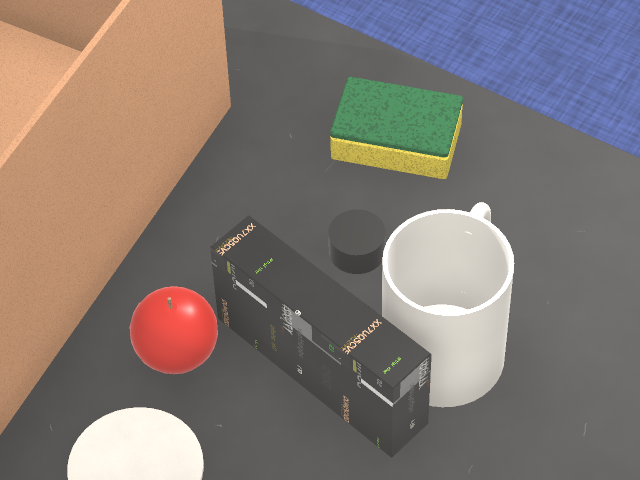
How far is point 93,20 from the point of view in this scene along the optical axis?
1.482 metres

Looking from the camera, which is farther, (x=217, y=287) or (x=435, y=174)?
(x=435, y=174)

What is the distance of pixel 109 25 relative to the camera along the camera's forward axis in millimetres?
1243

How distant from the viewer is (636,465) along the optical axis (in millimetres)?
1295

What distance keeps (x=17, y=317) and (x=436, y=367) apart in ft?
0.910

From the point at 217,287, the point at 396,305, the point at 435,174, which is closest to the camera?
the point at 396,305

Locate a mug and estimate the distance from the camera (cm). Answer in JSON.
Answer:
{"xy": [451, 280], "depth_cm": 134.6}

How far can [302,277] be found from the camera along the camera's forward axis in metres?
1.285

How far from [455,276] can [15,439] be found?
32.0cm

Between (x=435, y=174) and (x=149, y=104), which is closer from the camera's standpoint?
(x=149, y=104)

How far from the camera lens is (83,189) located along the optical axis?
4.254ft

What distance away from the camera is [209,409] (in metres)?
1.328

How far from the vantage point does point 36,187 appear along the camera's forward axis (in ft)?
4.035

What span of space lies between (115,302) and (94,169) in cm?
12.3

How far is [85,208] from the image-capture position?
131.1 centimetres

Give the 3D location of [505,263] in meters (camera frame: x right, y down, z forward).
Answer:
(0.122, 0.015, 1.279)

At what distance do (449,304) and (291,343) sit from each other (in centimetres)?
13.1

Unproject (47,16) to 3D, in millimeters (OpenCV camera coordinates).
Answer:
(-211, -173, 1507)
